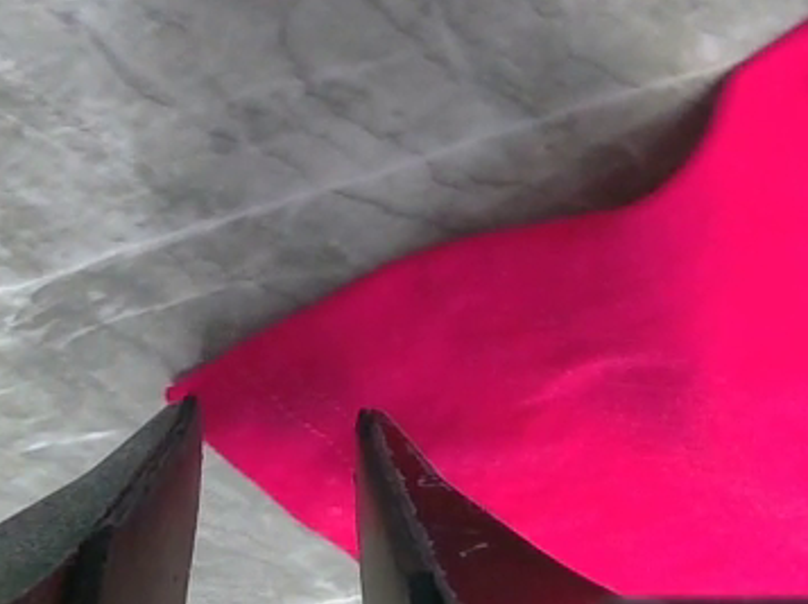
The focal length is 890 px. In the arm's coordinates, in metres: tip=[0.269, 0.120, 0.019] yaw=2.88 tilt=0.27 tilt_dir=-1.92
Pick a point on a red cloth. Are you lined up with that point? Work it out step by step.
Red cloth: pixel (754, 383)
Where the gripper would land: (277, 391)
Offset right in the image: about 0.083 m
Offset up in the image: about 0.004 m
Image right, in the arm's axes = (cos(yaw), sin(yaw)) = (cos(2.88), sin(2.88)) = (-0.966, 0.259)
Image up, in the arm's axes = (-sin(yaw), cos(yaw)) = (-0.259, -0.966)
Move = offset right * image right + offset up * image up = 0.083 * (-0.966, 0.259) + 0.004 * (-0.259, -0.966) = (-0.081, 0.018) m
Target = tip + move = (0.269, 0.120) + (-0.081, 0.018) = (0.188, 0.138) m
Distance to move = sqrt((-0.081)^2 + 0.018^2) = 0.083 m
Lined up (within 0.02 m)? 0.083 >= 0.02, so no
